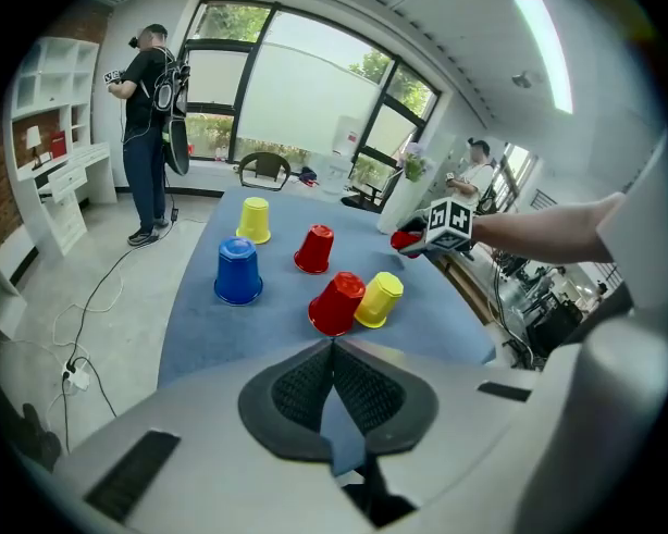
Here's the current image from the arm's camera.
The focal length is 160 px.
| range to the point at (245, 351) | 7 in |
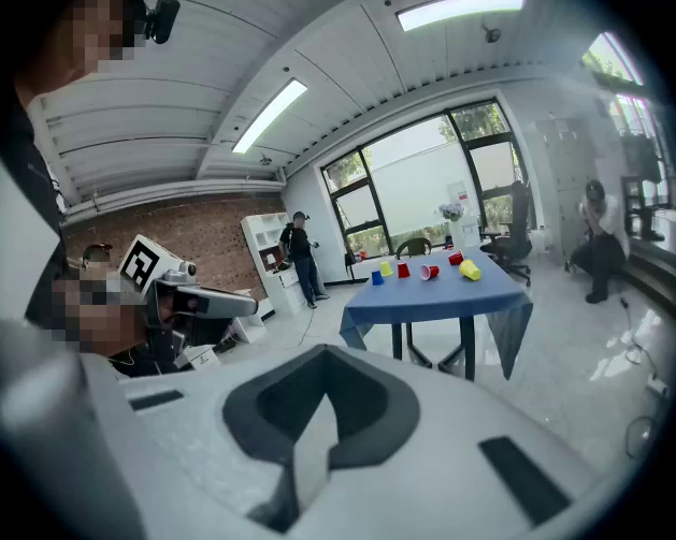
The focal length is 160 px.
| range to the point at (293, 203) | 137 in |
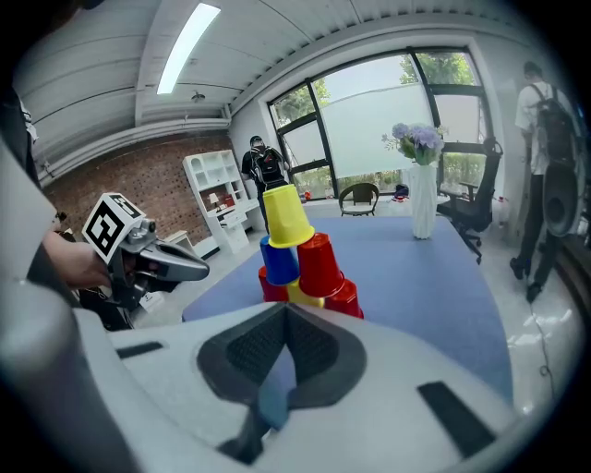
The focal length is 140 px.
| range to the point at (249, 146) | 103 in |
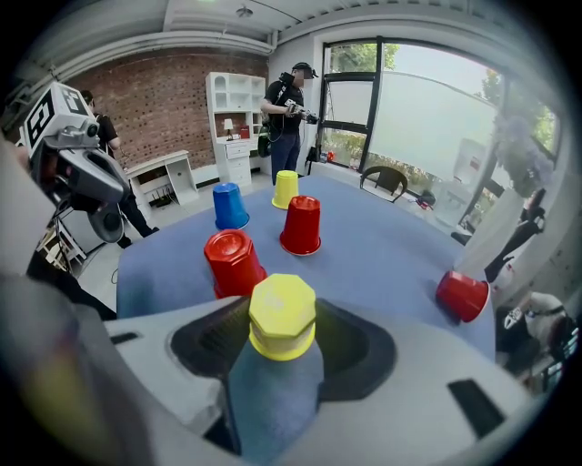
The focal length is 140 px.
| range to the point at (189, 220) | 11 in |
